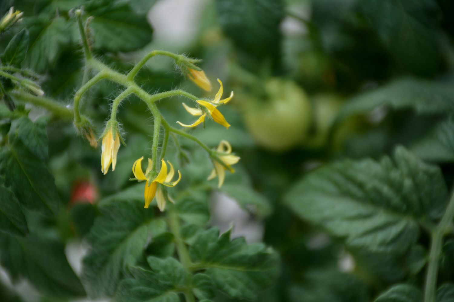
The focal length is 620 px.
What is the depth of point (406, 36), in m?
0.328
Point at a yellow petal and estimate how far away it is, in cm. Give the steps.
Pixel: (106, 151)
Opposite edges: (104, 174), (109, 130)
Apparent span = sqrt((109 - 104)^2 + (174 - 130)^2) = 44 px
Real span ≈ 1.6 cm
Distance = focal length * real span / apparent span = 620 * 1.6 / 44 = 22.5 cm
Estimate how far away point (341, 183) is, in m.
0.296
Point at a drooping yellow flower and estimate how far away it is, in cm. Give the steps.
Pixel: (209, 109)
Opposite edges: (180, 124), (233, 96)
Apparent span = sqrt((233 - 180)^2 + (124 - 96)^2) = 60 px
Real span ≈ 2.1 cm
Distance = focal length * real span / apparent span = 620 * 2.1 / 60 = 21.7 cm
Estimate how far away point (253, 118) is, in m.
0.374
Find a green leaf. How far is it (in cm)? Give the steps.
Pixel: (372, 199)
Opposite edges: (286, 202), (447, 198)
Apparent span = sqrt((447 - 286)^2 + (202 - 198)^2) = 161 px
Real span ≈ 7.3 cm
Distance = focal length * real span / apparent span = 620 * 7.3 / 161 = 28.1 cm
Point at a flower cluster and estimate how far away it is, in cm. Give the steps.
Pixel: (165, 174)
Opposite edges: (103, 173), (233, 95)
Apparent span = sqrt((233 - 103)^2 + (173 - 95)^2) = 152 px
Real span ≈ 5.4 cm
Distance = focal length * real span / apparent span = 620 * 5.4 / 152 = 22.0 cm
